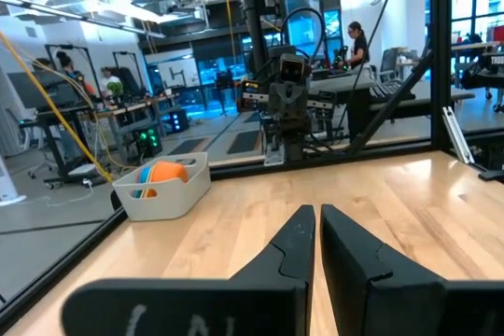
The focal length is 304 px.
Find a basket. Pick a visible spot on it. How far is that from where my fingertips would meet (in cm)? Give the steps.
Where the fingertips would meet: at (315, 223), depth ~ 11.0 cm
Basket: at (161, 189), depth ~ 57.4 cm
Ahead = object depth - fingertip depth = 57.4 - 11.0 = 46.4 cm
Right of the fingertips ~ -25.0 cm
Down from the fingertips ~ 1.7 cm
Distance = sqrt(ahead**2 + right**2 + down**2) = sqrt(46.4**2 + (-25.0)**2 + 1.7**2) = 52.7 cm
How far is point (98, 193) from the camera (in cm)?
351.2
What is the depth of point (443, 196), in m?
0.516
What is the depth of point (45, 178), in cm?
412.0
